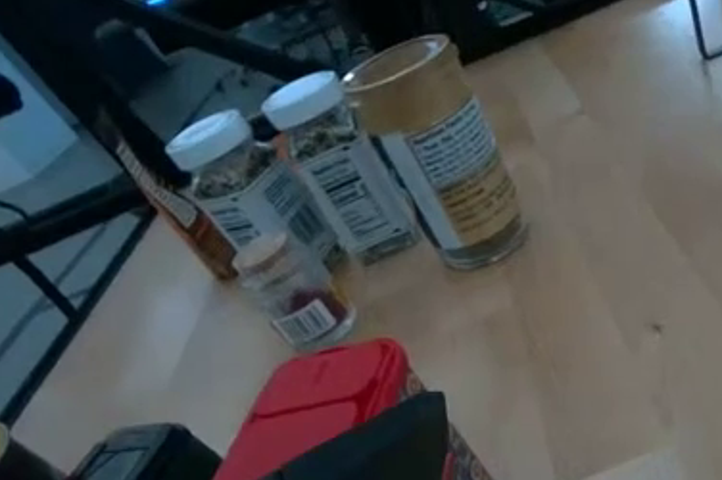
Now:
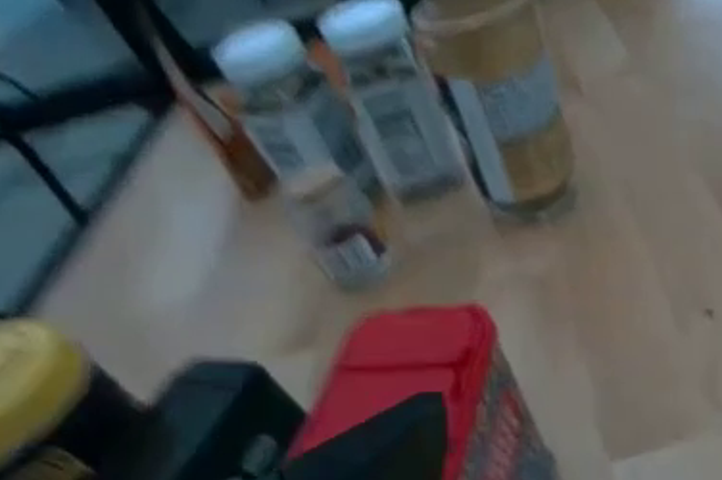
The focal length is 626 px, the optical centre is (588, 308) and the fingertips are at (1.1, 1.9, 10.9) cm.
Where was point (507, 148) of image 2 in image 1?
[445, 194]
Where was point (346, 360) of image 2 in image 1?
[259, 408]
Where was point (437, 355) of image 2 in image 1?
[342, 390]
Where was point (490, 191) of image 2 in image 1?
[439, 240]
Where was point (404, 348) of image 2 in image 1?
[314, 388]
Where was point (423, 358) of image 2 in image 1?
[329, 395]
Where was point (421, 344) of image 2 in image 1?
[328, 382]
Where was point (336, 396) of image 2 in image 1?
[246, 442]
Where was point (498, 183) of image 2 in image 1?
[443, 231]
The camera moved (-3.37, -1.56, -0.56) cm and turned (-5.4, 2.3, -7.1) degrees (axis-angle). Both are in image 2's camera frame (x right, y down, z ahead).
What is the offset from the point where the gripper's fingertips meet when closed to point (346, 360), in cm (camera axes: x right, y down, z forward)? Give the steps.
Same point in image 1: (259, 408)
Lens distortion: small
With the camera's turn undone = (259, 408) rotated by (5.4, -2.3, 7.1) degrees = (223, 306)
Shift in x = 223 - 346 = -123 px
Pixels from centre = 223 - 588 = -365 px
Depth = (focal length * move right - pixels from centre * move ahead) / shift = (626 * (-3.37) - (-365) * (-0.56)) / (-123) = (-2109.62 - 204.4) / (-123) = -2314.02 / (-123) = 18.8 cm
Right of the camera = (x - centre x) * depth / focal length = (346 - 588) * 18.8 / 626 = -7.3 cm
Down from the camera = (y - centre y) * depth / focal length = (360 - 308) * 18.8 / 626 = 1.6 cm
From the fingertips = (right, down, depth) - fingertips = (-7.3, 1.6, 18.8) - (1.1, 1.9, 10.9) = (-8.4, -0.3, 7.9) cm
Would the fingertips close on that exact spot? no
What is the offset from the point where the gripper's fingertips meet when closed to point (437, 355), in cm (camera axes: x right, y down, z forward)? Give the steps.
Same point in image 1: (342, 390)
Lens distortion: small
With the camera's turn undone = (342, 390) rotated by (5.4, -2.3, 7.1) degrees = (309, 299)
Shift in x = 309 - 437 = -128 px
Pixels from centre = 309 - 588 = -279 px
Depth = (focal length * move right - pixels from centre * move ahead) / shift = (626 * (-3.37) - (-279) * (-0.56)) / (-128) = (-2109.62 - 156.24) / (-128) = -2265.86 / (-128) = 17.7 cm
Right of the camera = (x - centre x) * depth / focal length = (437 - 588) * 17.7 / 626 = -4.3 cm
Down from the camera = (y - centre y) * depth / focal length = (355 - 308) * 17.7 / 626 = 1.3 cm
From the fingertips = (right, down, depth) - fingertips = (-4.3, 1.3, 17.7) - (1.1, 1.9, 10.9) = (-5.4, -0.6, 6.8) cm
Would the fingertips close on that exact spot? no
